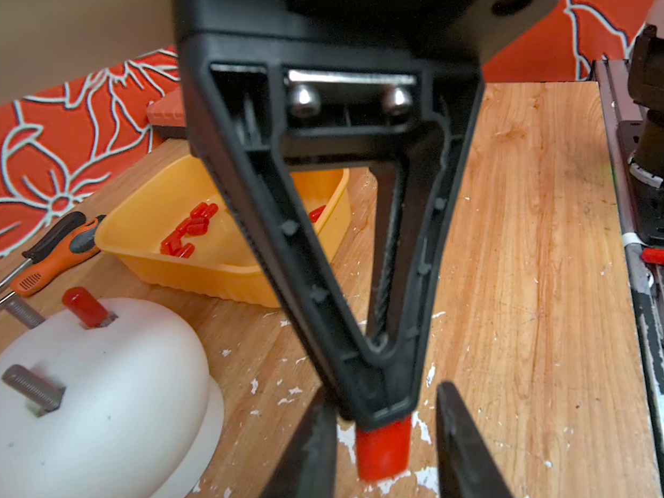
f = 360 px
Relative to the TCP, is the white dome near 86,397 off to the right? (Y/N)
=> N
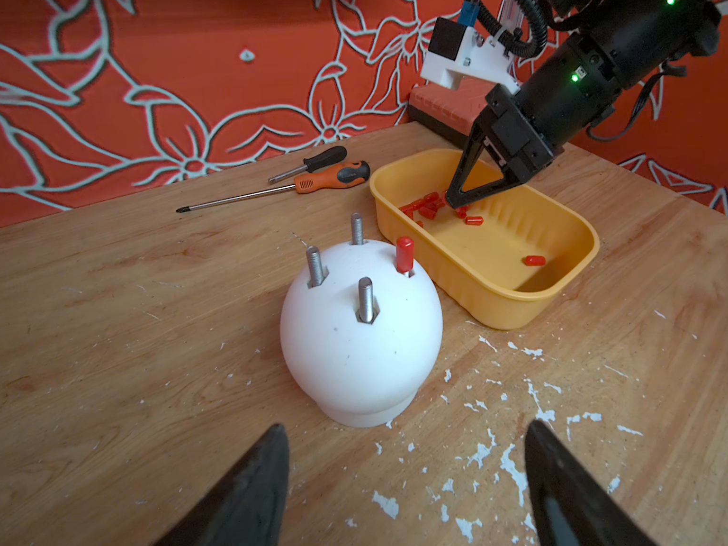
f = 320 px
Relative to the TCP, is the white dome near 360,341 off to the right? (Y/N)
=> N
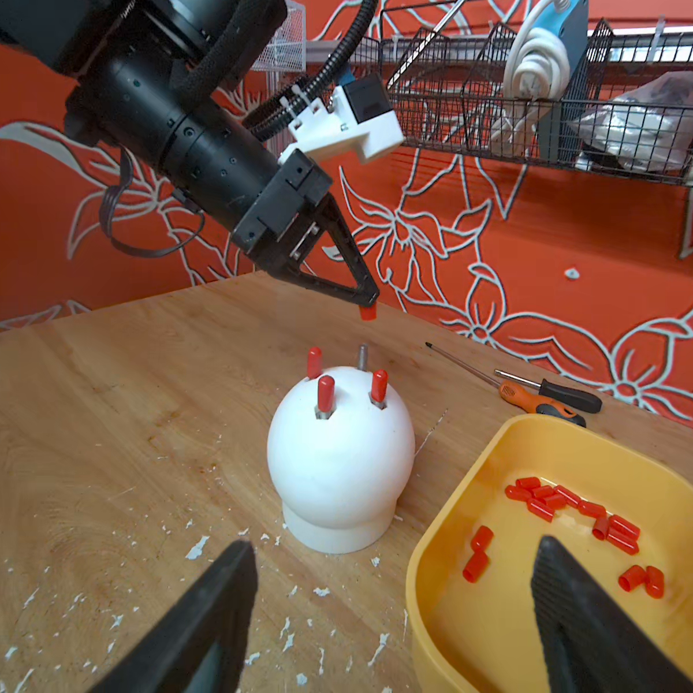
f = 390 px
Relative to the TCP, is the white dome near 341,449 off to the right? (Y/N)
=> N
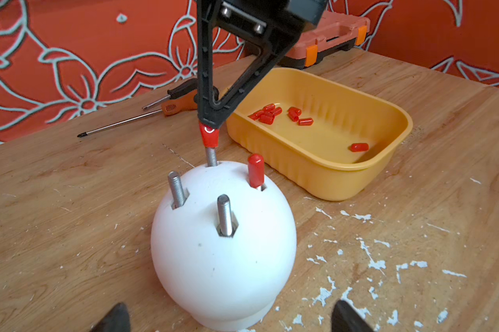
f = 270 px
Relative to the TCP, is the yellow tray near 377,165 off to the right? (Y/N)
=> Y
